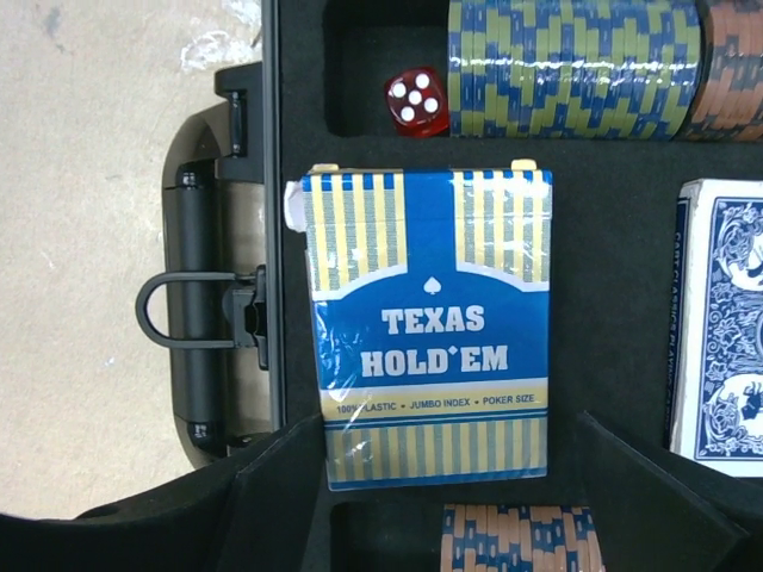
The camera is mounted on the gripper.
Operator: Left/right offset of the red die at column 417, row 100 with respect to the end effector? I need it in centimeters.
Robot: left 1.0 centimeters
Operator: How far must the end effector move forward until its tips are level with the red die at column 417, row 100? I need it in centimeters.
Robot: 7.2 centimeters
